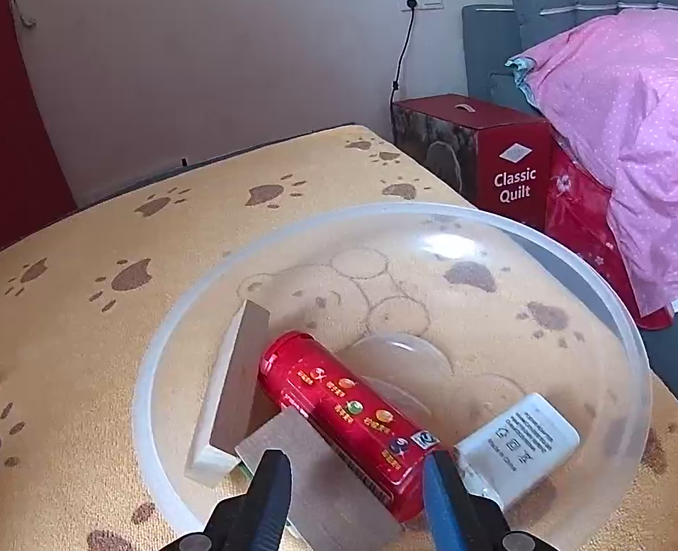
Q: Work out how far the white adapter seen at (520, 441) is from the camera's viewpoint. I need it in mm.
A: 138 millimetres.
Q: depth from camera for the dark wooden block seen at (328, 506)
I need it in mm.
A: 118 millimetres.
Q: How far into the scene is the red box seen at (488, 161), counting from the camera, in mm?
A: 1138 millimetres.
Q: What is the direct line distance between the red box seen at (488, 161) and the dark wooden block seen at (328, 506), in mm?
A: 1169 millimetres.
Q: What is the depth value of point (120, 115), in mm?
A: 1346 millimetres.
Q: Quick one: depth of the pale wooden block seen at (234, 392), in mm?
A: 167 millimetres.
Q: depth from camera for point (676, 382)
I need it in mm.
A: 840 millimetres.
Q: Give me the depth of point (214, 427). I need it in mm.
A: 150 millimetres.
